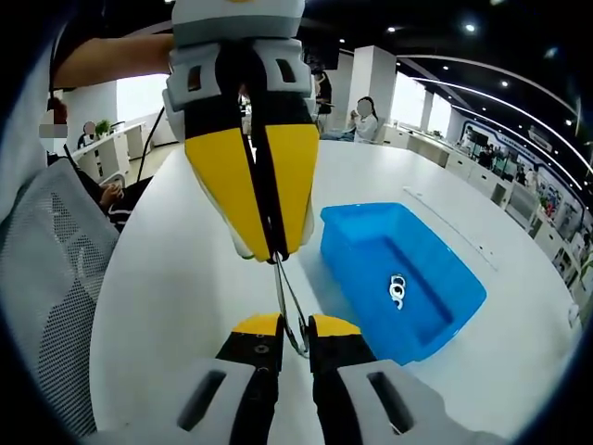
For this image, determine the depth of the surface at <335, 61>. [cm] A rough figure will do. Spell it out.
one hundred twenty-five centimetres

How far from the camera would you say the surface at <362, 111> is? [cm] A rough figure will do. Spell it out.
one hundred ninety-eight centimetres

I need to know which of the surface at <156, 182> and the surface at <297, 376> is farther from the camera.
the surface at <156, 182>

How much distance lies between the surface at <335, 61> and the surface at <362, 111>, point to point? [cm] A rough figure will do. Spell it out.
eighty-six centimetres

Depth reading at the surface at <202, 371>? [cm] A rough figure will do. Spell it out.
five centimetres

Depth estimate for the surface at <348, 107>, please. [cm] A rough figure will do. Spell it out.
three hundred sixty-seven centimetres

